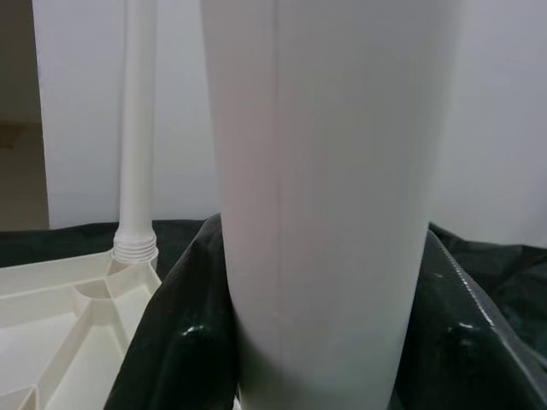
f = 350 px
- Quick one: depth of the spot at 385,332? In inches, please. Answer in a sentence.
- The spot at 385,332 has a depth from the camera of 2.3 in.
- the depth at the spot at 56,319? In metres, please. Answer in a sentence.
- The z-distance from the camera to the spot at 56,319 is 0.343 m.
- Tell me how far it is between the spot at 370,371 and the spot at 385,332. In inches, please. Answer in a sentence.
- From the spot at 370,371 to the spot at 385,332 it is 0.3 in.
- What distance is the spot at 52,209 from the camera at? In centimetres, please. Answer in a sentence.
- The z-distance from the camera to the spot at 52,209 is 49.9 cm.
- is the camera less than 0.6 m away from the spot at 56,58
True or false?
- True.
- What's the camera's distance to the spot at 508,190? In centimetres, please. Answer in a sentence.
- The distance between the lens and the spot at 508,190 is 80.4 cm.
